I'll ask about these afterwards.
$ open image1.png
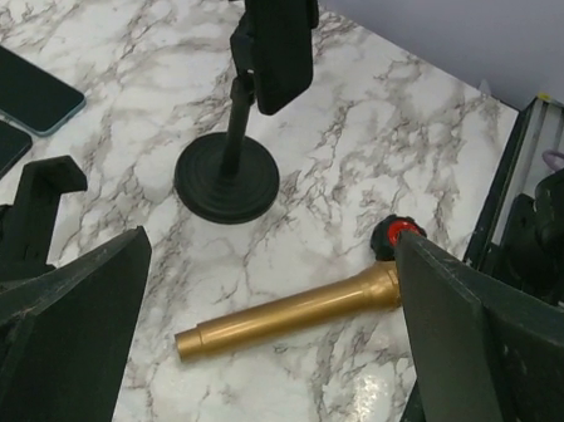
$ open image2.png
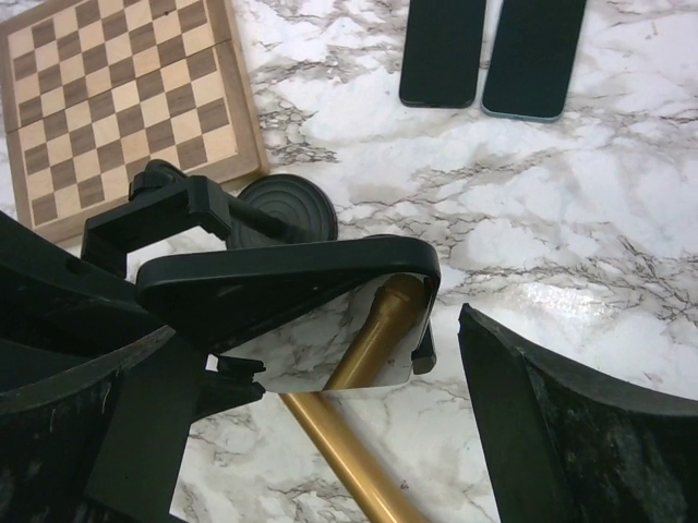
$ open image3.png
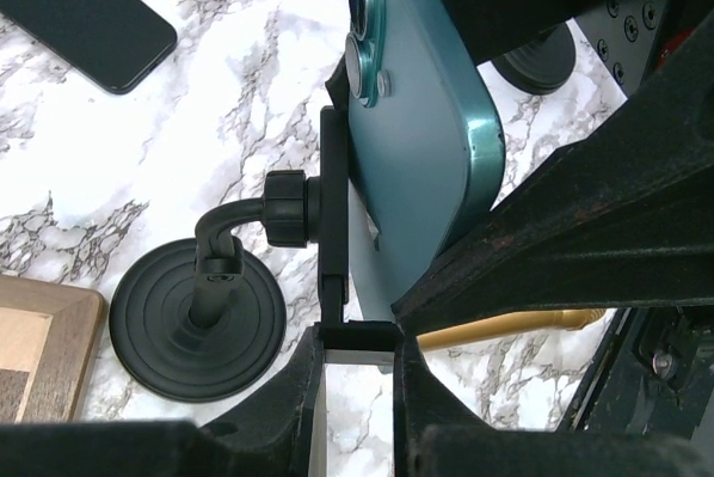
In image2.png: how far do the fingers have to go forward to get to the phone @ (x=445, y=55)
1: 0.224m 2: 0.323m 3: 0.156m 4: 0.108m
2
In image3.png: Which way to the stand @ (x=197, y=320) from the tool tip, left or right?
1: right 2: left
2
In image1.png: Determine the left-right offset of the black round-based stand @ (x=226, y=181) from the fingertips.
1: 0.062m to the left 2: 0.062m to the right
1
